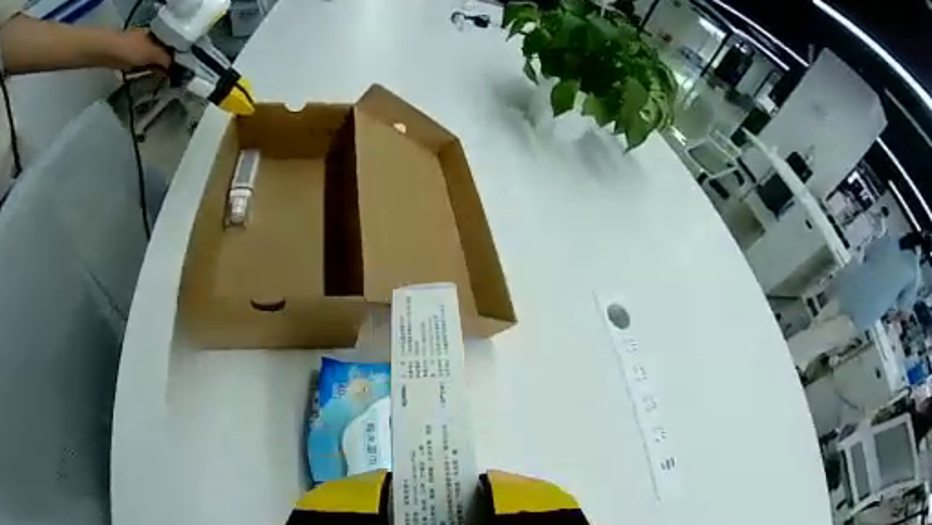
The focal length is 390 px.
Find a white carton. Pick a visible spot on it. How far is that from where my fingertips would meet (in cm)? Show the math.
Where the fingertips would meet: at (469, 461), depth ≈ 12.8 cm
White carton: at (437, 480), depth ≈ 10.8 cm
Ahead = object depth - fingertip depth = 10.8 - 12.8 = -2.0 cm
Right of the fingertips ≈ -1.1 cm
Down from the fingertips ≈ -0.2 cm
Straight-line distance = √(ahead² + right² + down²) = √((-2.0)² + (-1.1)² + (-0.2)²) = 2.3 cm
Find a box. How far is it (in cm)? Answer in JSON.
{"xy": [368, 209], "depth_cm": 35.0}
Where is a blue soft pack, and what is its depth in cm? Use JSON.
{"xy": [348, 439], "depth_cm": 27.8}
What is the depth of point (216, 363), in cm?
31.7
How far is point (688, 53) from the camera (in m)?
4.079
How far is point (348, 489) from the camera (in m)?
0.096
